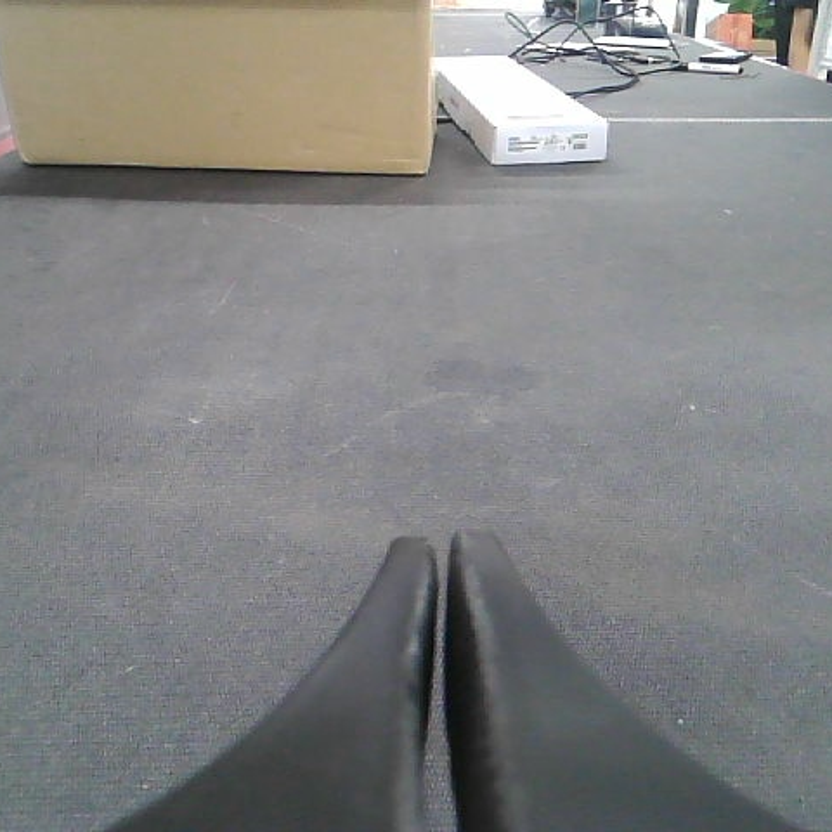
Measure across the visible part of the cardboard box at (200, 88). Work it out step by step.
Real size ≈ 45.2 cm
Edges: (4, 88), (432, 88)
Apparent size = 432 − 4 = 428 px
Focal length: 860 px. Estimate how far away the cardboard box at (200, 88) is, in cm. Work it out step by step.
Depth = focal length × real size / apparent size = 860 × 45.2 / 428 = 90.8 cm
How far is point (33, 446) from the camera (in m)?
0.447
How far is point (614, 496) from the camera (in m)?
0.413
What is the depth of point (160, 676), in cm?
31.1
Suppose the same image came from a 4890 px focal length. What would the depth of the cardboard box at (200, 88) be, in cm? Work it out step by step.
Depth = focal length × real size / apparent size = 4890 × 45.2 / 428 = 516.4 cm
